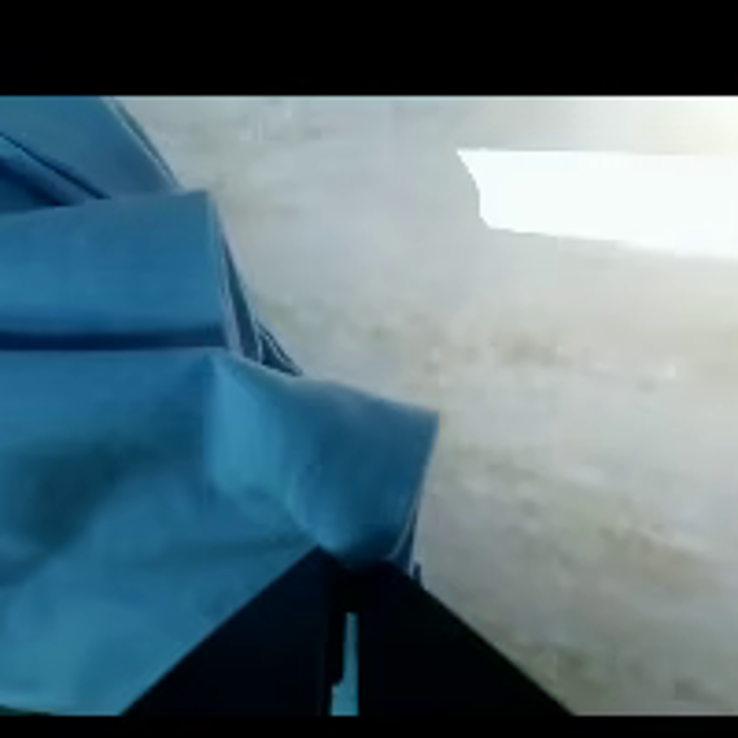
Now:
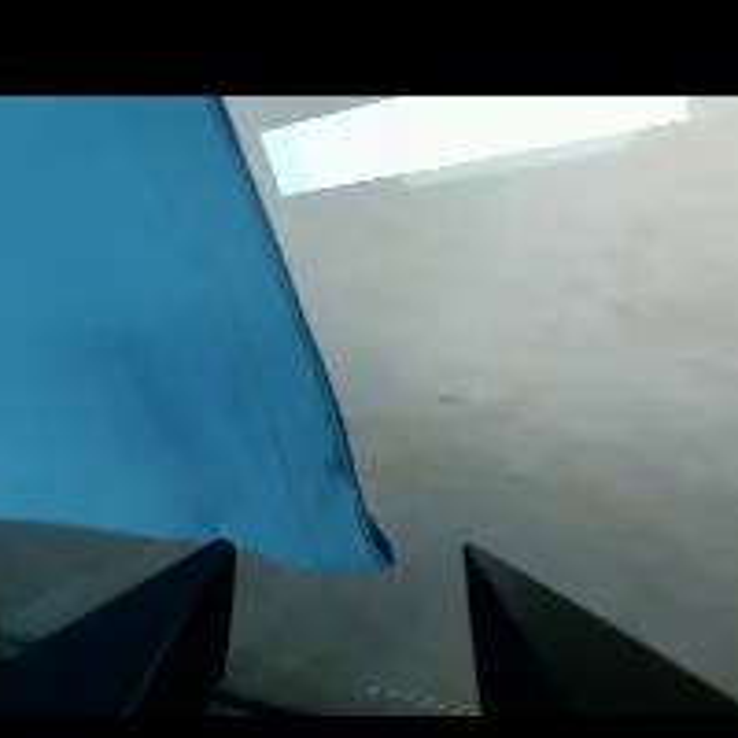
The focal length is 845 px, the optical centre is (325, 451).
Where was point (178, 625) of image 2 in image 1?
on the gripper
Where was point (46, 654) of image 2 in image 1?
on the gripper
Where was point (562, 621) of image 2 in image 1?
on the gripper
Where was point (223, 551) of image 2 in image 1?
on the gripper
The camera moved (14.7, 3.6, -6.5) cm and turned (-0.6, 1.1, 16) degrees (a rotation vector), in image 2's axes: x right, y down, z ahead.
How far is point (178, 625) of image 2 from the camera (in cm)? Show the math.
In image 1: it moves with the camera, so can't triangulate
Depth by eye ~ 13.0 cm
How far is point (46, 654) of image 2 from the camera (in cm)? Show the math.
In image 1: it moves with the camera, so can't triangulate
Depth by eye ~ 11.3 cm
